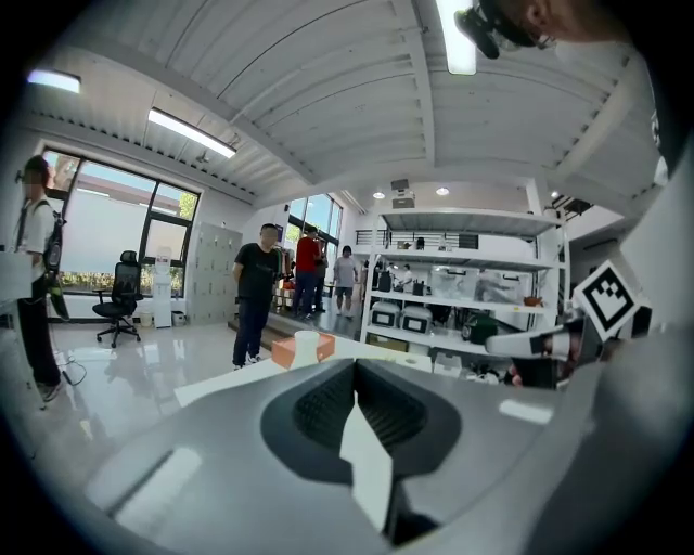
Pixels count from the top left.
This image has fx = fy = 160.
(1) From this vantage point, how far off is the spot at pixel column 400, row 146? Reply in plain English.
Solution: The spot at pixel column 400, row 146 lies at roughly 1.74 metres from the camera.
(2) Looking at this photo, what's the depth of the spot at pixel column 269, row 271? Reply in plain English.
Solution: Seen from the camera, the spot at pixel column 269, row 271 lies at a depth of 1.65 metres.
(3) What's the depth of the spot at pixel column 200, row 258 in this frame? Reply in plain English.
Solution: Measured from the camera, the spot at pixel column 200, row 258 is 2.29 metres away.
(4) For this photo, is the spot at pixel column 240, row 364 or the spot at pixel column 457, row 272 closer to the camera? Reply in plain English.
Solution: Between the spot at pixel column 457, row 272 and the spot at pixel column 240, row 364, the nearer to the camera turns out to be the spot at pixel column 457, row 272.
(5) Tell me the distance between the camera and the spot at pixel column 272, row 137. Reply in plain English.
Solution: Seen from the camera, the spot at pixel column 272, row 137 lies at a depth of 1.66 metres.
